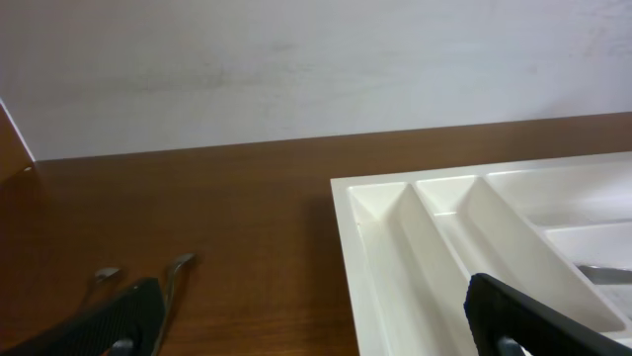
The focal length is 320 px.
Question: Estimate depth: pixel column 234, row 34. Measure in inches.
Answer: 21.0 inches

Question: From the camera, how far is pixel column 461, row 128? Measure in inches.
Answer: 23.9 inches

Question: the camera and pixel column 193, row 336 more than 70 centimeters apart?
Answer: no

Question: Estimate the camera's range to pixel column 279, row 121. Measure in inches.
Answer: 23.8 inches

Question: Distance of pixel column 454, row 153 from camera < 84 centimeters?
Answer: yes

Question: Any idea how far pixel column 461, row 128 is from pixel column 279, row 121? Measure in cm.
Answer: 34.5 centimeters

